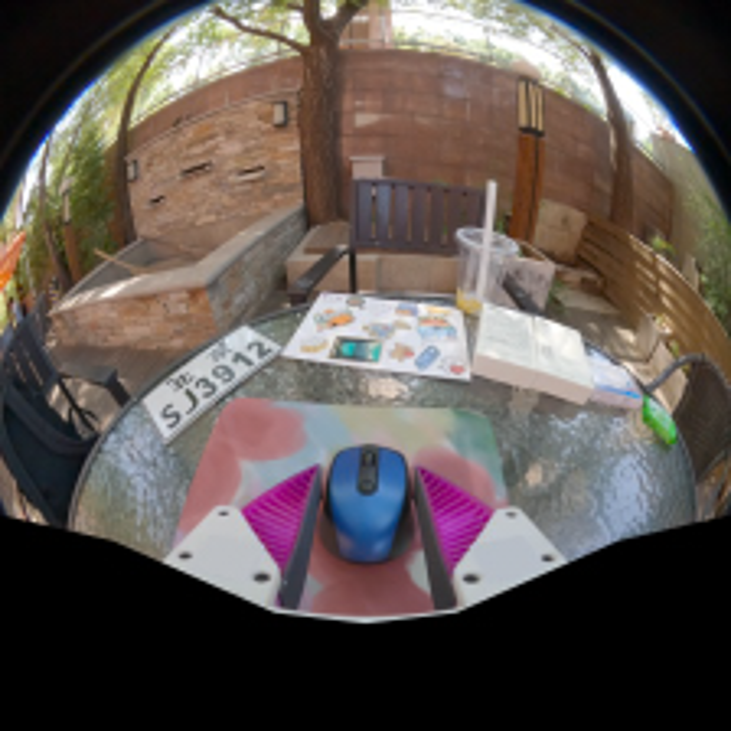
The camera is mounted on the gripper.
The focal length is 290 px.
How far does the spot at (465,393) lie from the point of view of this shot? Answer in a sentence.
The distance from the camera to the spot at (465,393) is 27.6 cm.

What's the distance from my viewpoint to the spot at (327,164)? Answer in a sentence.
The estimated depth of the spot at (327,164) from the camera is 228.5 cm.

How far from the camera would you say the spot at (598,350) is? Answer in a sentence.
The spot at (598,350) lies at roughly 31.7 cm from the camera.

Find the difference in distance from the camera, the spot at (233,324) versus the spot at (419,210). Answer in a sentence.
Measured from the camera, the spot at (233,324) sits behind the spot at (419,210) by 69.8 cm.

Along the optical axis, what's the offset from the spot at (523,347) to the spot at (527,295)? Answer in a sentence.
The depth of the spot at (527,295) exceeds that of the spot at (523,347) by 33.1 cm.

The spot at (419,210) from the spot at (233,324), distance? Answer in a sentence.
The spot at (233,324) lies at a distance from the spot at (419,210) of about 123.5 cm.

